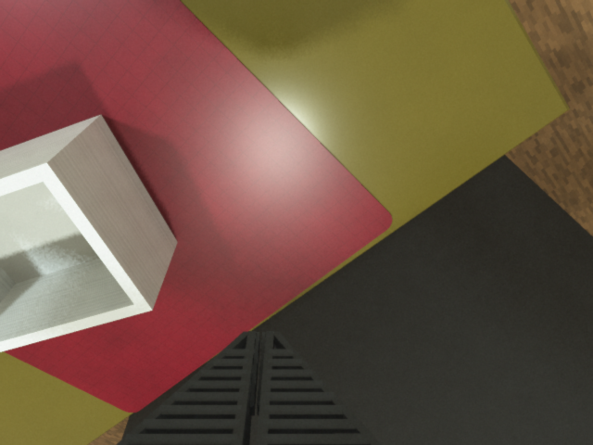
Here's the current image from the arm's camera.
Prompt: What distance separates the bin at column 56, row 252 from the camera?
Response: 302 mm

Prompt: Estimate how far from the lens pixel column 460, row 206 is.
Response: 791 mm

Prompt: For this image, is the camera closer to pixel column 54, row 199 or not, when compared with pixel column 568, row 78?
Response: yes

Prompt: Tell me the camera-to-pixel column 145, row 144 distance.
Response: 263 mm

